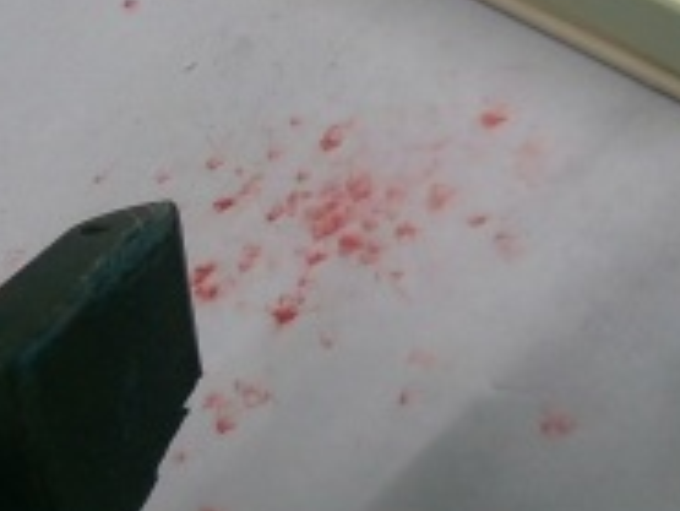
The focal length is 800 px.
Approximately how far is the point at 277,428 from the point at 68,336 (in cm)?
5.9

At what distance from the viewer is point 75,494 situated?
7.7 centimetres

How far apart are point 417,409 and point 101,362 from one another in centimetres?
5.4

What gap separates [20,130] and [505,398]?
0.463ft

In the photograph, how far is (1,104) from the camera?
212 millimetres

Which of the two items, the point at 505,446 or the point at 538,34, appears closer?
the point at 505,446

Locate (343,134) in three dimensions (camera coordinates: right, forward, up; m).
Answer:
(0.001, 0.157, 0.023)

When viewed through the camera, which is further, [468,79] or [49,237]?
[49,237]

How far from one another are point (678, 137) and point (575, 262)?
0.027 m

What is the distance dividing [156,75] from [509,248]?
10.1cm

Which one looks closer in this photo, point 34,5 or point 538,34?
point 538,34

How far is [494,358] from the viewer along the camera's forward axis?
12.0cm

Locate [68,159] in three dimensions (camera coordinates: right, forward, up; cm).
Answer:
(-6.0, 19.0, 2.1)

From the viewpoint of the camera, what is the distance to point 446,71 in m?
0.153

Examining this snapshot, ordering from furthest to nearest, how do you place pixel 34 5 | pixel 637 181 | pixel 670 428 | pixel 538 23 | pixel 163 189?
pixel 34 5 → pixel 163 189 → pixel 538 23 → pixel 637 181 → pixel 670 428

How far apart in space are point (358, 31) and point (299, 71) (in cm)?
1.5

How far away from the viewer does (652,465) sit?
0.102 meters

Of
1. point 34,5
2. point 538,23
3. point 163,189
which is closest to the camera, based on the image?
point 538,23

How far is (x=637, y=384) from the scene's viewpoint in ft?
0.354

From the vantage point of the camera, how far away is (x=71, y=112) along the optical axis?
0.648 feet

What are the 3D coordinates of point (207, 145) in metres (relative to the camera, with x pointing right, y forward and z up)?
(-0.026, 0.172, 0.022)

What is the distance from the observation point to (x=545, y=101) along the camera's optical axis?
0.457 feet

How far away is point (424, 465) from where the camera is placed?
0.117 meters
